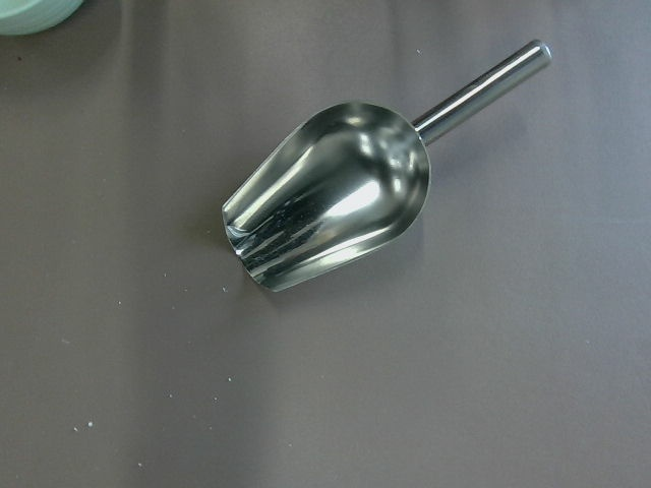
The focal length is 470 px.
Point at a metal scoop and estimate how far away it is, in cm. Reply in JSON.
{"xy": [331, 194], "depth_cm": 31.7}
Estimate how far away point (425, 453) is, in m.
0.327
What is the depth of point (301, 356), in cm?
33.3
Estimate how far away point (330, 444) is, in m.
0.328
